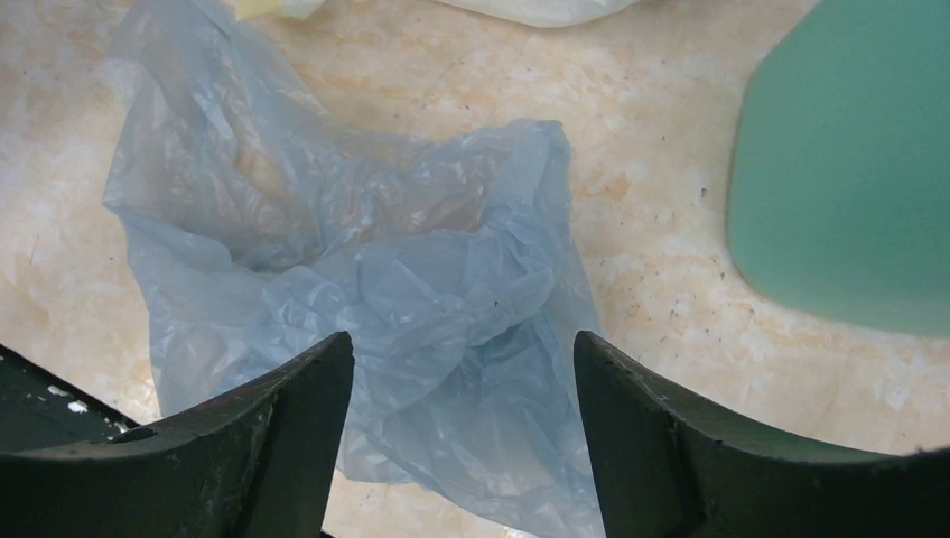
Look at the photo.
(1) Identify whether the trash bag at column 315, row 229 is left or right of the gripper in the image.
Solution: left
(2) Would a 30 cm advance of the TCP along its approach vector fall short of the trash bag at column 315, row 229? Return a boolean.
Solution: False
